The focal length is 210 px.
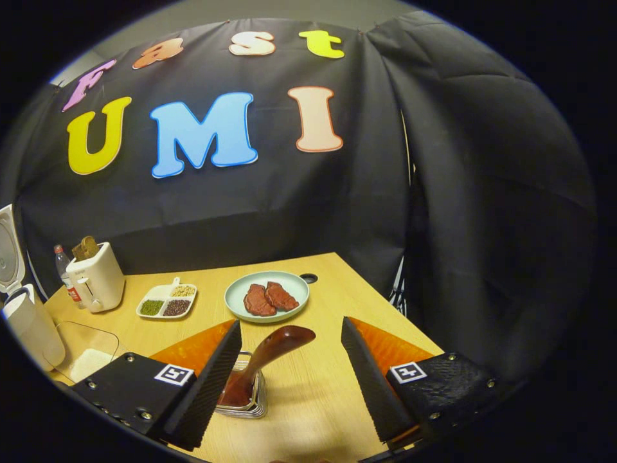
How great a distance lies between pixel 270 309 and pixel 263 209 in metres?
0.36

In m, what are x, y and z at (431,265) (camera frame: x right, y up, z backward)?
(0.443, -0.135, -0.636)

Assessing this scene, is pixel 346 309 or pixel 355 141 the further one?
pixel 355 141

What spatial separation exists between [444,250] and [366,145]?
49.4 centimetres

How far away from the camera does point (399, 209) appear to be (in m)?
0.73

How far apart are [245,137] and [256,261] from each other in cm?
46.6

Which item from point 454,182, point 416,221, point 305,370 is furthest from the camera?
point 416,221

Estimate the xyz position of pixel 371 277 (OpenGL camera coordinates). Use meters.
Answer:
(0.254, -0.205, -0.776)

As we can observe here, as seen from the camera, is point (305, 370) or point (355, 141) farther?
point (355, 141)

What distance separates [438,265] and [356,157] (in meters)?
0.51

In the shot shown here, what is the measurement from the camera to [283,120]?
58.8cm

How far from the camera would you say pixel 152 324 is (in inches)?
12.80

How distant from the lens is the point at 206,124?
20.62 inches

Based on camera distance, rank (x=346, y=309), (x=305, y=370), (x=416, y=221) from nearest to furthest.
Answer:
(x=305, y=370), (x=346, y=309), (x=416, y=221)

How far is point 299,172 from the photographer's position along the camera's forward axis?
639 millimetres

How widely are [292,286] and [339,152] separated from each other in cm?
51.1

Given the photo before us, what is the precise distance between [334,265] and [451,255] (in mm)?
408

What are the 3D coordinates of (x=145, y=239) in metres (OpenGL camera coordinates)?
(-0.545, -0.029, -0.536)

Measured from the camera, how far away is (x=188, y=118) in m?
0.50

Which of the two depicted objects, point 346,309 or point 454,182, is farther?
point 454,182

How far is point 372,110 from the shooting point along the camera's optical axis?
25.01 inches

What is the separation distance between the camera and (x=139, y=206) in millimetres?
506

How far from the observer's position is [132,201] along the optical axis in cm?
49.2
